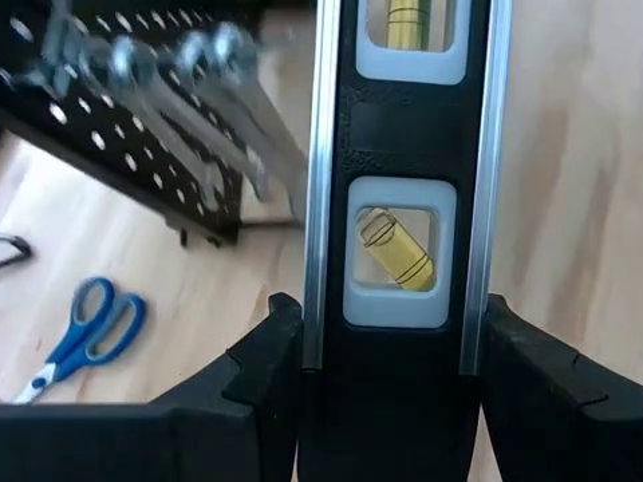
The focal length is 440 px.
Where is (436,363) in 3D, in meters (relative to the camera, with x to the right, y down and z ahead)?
(0.025, 0.027, 0.093)

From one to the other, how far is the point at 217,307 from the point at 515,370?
13.52 inches

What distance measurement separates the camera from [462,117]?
0.297ft

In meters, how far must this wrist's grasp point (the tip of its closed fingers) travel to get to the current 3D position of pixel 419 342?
0.016

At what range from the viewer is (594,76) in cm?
37.2

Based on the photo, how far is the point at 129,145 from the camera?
25.6 cm

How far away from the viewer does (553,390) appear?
2.51 inches

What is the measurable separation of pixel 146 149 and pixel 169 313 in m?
0.181

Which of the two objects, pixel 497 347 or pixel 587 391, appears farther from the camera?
pixel 497 347

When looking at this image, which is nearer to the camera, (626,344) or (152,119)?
(152,119)

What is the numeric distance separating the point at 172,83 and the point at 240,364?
0.507 feet

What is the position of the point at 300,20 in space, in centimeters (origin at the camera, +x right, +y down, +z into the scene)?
(-2.1, -23.5, 46.6)

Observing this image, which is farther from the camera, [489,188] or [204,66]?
[204,66]

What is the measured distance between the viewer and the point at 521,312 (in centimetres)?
33.2

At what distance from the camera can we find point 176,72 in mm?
176

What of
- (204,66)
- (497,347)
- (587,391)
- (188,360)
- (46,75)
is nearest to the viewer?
(587,391)

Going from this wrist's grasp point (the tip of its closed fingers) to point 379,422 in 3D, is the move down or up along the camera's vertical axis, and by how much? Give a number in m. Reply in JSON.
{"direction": "down", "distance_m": 0.020}

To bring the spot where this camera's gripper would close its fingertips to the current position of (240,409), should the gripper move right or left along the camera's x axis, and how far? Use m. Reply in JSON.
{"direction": "left", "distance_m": 0.029}

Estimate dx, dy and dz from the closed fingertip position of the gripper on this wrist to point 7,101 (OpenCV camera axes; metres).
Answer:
(-0.147, -0.077, 0.079)

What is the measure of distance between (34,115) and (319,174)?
168 millimetres

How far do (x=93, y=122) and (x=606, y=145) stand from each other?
1.251ft

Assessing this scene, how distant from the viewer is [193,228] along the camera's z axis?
0.339m

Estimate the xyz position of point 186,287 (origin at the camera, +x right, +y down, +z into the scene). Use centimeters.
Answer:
(-12.2, 4.2, 40.6)

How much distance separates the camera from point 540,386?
68 millimetres

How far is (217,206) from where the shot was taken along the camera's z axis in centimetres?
36.1

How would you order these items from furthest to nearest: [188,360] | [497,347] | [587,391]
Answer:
[188,360] → [497,347] → [587,391]
